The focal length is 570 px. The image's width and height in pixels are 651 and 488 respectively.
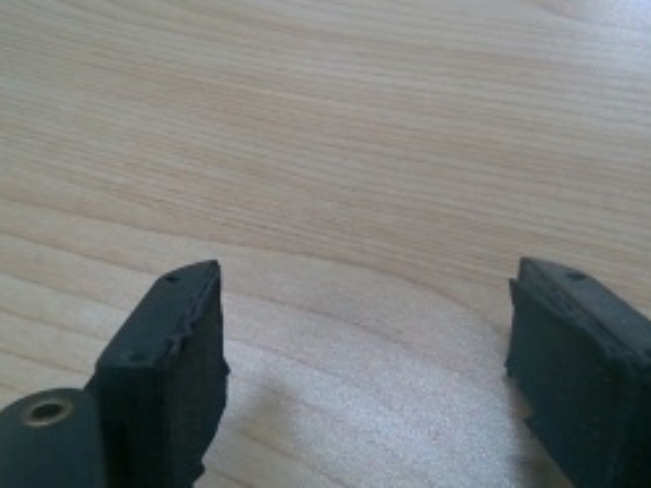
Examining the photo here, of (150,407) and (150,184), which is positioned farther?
(150,184)

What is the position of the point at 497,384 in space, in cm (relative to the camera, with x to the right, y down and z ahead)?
(3.2, 2.6, 10.6)

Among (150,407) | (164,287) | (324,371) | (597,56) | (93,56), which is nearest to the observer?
(150,407)

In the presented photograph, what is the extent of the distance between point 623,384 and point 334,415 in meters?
0.06

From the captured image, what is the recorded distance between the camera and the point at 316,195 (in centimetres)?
14.1

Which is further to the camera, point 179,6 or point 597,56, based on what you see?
point 179,6

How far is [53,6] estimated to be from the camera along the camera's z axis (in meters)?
0.22

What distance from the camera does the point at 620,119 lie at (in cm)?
13.8

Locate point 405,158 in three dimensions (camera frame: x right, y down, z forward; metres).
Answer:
(0.020, -0.021, 0.142)

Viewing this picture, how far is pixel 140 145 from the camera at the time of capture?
0.534ft

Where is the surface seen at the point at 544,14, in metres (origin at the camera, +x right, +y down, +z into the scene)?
(0.062, -0.065, 0.165)

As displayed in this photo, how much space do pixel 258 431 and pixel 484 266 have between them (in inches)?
2.27

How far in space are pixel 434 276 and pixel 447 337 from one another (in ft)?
0.05

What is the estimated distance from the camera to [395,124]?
0.492 feet

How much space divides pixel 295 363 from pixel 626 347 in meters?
0.07

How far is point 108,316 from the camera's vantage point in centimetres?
13.0

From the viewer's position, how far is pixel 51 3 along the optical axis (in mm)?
220

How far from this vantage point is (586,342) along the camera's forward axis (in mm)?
71

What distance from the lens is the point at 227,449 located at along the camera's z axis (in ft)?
0.35

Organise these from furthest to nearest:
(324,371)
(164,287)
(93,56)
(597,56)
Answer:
(93,56), (597,56), (324,371), (164,287)

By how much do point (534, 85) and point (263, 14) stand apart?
91 millimetres

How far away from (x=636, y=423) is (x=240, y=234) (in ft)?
0.31
